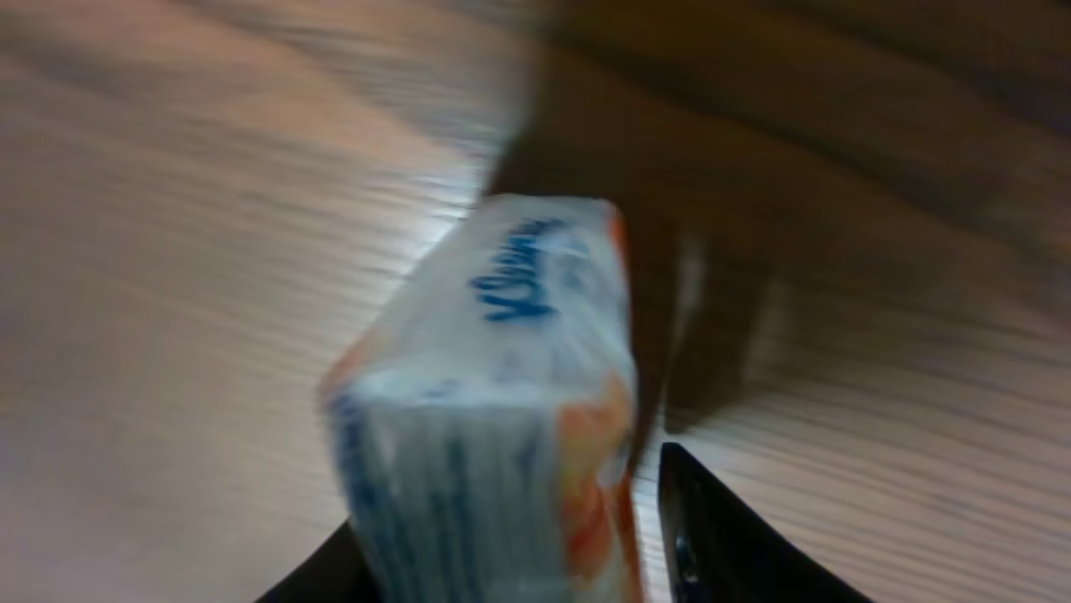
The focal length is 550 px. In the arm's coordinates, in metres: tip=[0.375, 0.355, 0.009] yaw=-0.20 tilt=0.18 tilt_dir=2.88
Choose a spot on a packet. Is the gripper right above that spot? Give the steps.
Packet: at (477, 394)
Spot straight below the gripper: (545, 435)
Offset right in the image: about -0.002 m
Offset up in the image: about 0.032 m
Image right, in the arm's axes = (cos(yaw), sin(yaw)) = (cos(-0.20), sin(-0.20)) = (0.980, -0.199)
Image up, in the arm's axes = (-sin(yaw), cos(yaw)) = (0.199, 0.980)
Move = offset right * image right + offset up * image up = -0.002 * (0.980, -0.199) + 0.032 * (0.199, 0.980) = (0.004, 0.032) m
New position = tip + move = (0.375, 0.355) + (0.004, 0.032) = (0.379, 0.387) m
Length of the move = sqrt(0.004^2 + 0.032^2) = 0.032 m
Lined up (within 0.02 m)? 0.032 >= 0.02, so no
